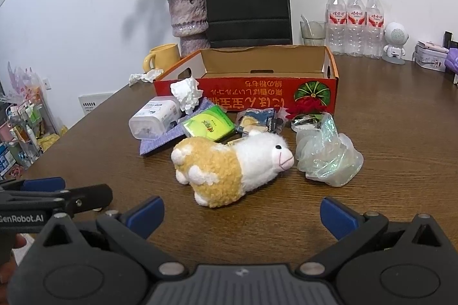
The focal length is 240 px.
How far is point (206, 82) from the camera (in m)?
0.398
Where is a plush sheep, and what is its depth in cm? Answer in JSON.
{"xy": [233, 164], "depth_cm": 23.5}
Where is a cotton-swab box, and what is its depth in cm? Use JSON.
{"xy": [154, 119], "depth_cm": 36.0}
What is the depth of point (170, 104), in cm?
39.3
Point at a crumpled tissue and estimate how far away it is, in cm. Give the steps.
Pixel: (186, 93)
Opposite edges: (180, 80), (195, 107)
Apparent size = √((195 − 180)² + (107 − 80)²) = 31 px
True size ≈ 5.1 cm
Depth = focal length × true size ÷ apparent size = 240 × 5.1 ÷ 31 = 39.5 cm
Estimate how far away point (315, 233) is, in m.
0.215
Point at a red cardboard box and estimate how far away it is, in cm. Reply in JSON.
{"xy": [262, 95], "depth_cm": 38.8}
